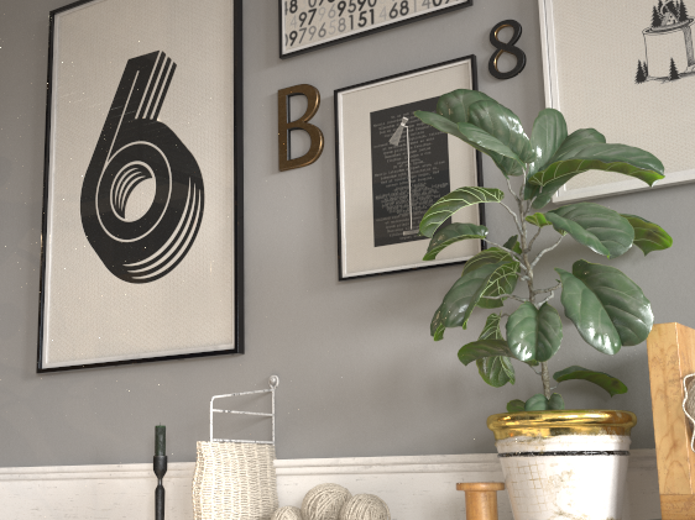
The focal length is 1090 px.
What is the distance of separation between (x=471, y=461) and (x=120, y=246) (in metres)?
1.33

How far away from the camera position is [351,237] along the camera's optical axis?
287 centimetres

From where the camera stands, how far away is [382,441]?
2.75 m

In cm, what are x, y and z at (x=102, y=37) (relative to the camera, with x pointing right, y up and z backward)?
(-80, 73, -351)

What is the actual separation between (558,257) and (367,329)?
532mm

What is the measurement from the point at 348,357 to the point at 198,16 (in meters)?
1.18

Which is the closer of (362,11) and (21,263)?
(362,11)

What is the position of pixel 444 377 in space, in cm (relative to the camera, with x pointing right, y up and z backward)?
(23, -28, -268)

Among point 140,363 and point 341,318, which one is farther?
point 140,363

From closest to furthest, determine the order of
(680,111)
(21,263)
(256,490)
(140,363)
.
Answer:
(680,111) → (256,490) → (140,363) → (21,263)

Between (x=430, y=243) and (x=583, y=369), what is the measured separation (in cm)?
42

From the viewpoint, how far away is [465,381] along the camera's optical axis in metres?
2.65

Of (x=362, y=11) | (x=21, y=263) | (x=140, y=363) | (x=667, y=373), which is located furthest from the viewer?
(x=21, y=263)

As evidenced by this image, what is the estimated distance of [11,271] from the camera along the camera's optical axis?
3.60 meters

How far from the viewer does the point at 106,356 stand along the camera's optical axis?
327 centimetres

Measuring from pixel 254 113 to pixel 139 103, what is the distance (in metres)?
0.45

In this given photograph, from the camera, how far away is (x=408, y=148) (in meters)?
2.82

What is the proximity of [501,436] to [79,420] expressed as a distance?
1.56 meters

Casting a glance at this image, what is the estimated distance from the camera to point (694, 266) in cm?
241

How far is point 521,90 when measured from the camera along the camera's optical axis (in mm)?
2698

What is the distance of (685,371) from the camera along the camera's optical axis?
7.09ft

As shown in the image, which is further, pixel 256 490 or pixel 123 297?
pixel 123 297

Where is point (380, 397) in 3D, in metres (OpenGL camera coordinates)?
(0.08, -0.34, -2.77)
